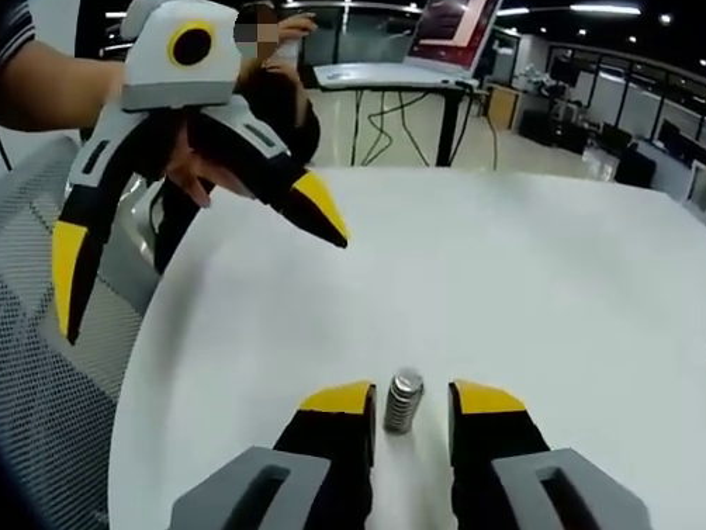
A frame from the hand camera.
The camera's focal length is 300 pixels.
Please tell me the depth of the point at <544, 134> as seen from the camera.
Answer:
12.3 feet
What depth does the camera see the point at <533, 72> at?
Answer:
11.7 feet
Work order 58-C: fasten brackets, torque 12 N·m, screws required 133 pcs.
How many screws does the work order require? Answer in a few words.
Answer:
133 pcs
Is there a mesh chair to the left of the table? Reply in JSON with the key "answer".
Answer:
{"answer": "yes"}
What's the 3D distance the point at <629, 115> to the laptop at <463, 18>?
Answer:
16.8 feet
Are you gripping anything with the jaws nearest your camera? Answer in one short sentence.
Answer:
No, the jaws are open on either side of a small metal piece without gripping it.
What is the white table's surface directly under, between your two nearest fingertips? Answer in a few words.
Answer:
a small ridged metal cylinder
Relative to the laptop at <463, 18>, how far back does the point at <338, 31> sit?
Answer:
12.5 feet
